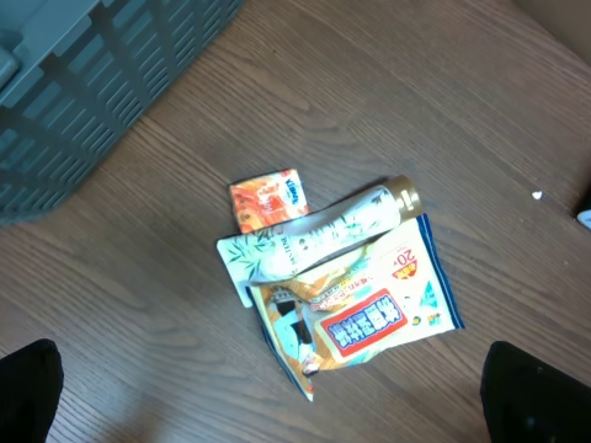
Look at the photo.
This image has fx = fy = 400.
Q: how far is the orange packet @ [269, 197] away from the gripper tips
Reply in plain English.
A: 0.327 m in a straight line.
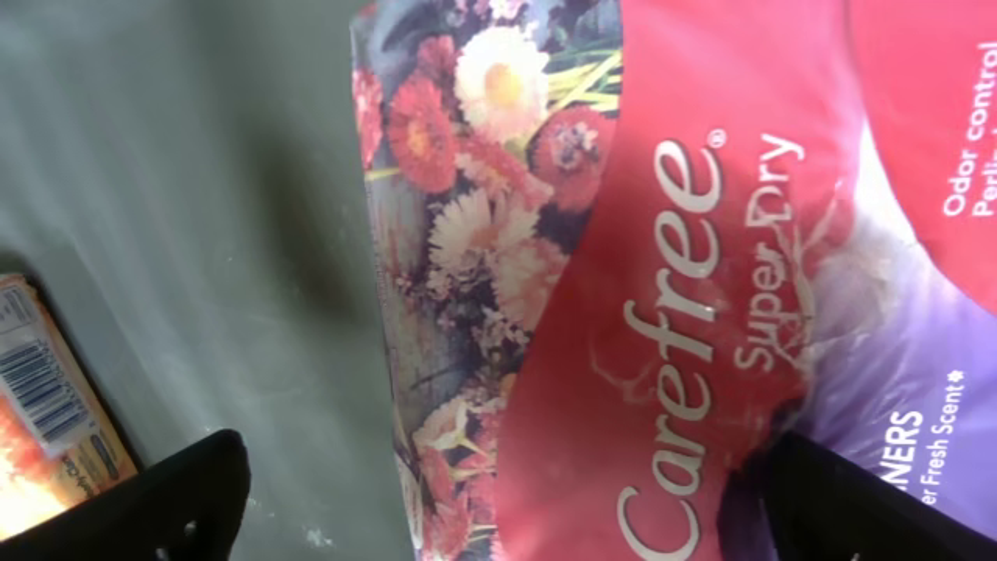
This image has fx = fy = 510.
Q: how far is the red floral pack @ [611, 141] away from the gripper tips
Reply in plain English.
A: 0.061 m in a straight line.
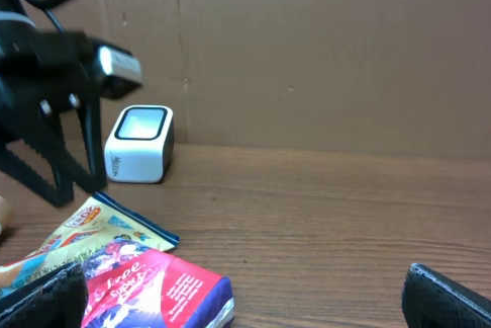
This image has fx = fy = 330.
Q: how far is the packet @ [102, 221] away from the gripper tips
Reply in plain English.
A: 0.303 m in a straight line.
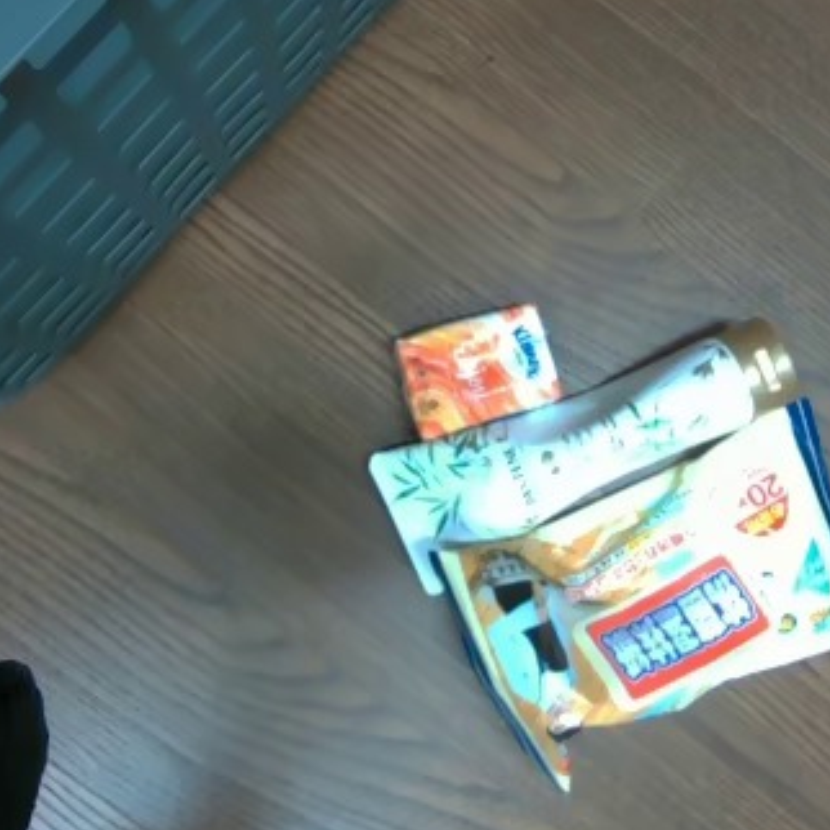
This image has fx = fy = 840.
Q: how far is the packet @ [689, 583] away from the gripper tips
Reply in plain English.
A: 0.347 m in a straight line.
